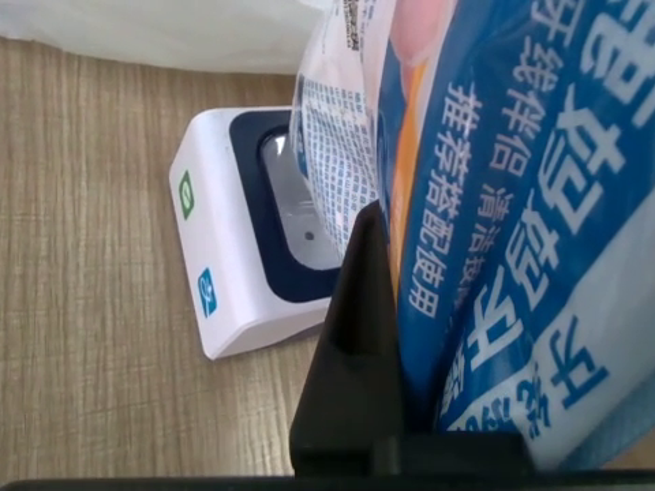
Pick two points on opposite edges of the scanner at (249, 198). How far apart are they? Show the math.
Actual size ~ 10.3 cm
Edge pixels: (230, 108), (280, 341)
Apparent size = sqrt((280 - 230)**2 + (341 - 108)**2) = 238 px
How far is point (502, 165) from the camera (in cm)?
6.3
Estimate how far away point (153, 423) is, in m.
0.175
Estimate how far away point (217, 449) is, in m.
0.183
